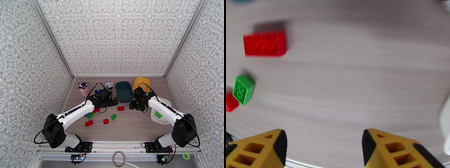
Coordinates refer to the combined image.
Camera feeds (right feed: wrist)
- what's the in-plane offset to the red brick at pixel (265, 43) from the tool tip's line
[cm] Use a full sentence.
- The lateral and vertical move bringing the gripper in line with the red brick at pixel (265, 43) is 8 cm left and 3 cm up.
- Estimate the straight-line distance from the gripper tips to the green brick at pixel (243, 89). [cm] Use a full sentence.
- The distance from the fingertips to the green brick at pixel (243, 89) is 19 cm.
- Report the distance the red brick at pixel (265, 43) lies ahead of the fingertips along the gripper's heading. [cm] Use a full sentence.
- Along the gripper's pointing direction, the red brick at pixel (265, 43) lies ahead of the fingertips by 11 cm.
